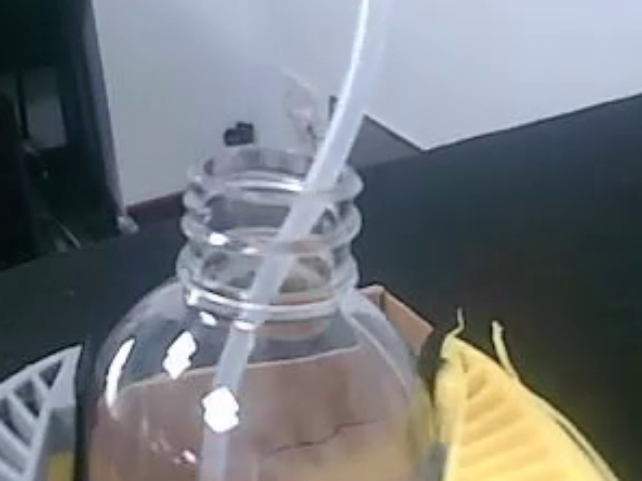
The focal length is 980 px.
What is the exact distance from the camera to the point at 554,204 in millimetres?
543

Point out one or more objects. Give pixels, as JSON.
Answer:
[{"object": "thin dip tube", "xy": [361, 24]}]

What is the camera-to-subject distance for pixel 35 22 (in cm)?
159.8

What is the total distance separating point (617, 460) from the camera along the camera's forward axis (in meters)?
0.369

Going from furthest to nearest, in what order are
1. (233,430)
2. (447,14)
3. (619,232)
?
1. (447,14)
2. (619,232)
3. (233,430)

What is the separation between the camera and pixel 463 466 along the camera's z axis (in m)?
0.107

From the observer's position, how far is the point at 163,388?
110mm

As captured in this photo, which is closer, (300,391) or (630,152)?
(300,391)

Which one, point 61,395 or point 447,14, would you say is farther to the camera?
point 447,14

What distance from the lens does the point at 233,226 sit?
0.110 m

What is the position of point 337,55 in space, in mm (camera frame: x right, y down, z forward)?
(24, -266, 1408)

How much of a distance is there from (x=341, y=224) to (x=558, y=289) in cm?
37.8

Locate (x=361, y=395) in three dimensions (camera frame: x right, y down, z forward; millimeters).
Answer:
(4, 17, 112)

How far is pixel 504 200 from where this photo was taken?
0.551m

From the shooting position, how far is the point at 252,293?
0.110 metres

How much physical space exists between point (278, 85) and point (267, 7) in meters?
0.128

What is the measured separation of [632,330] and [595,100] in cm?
58.9
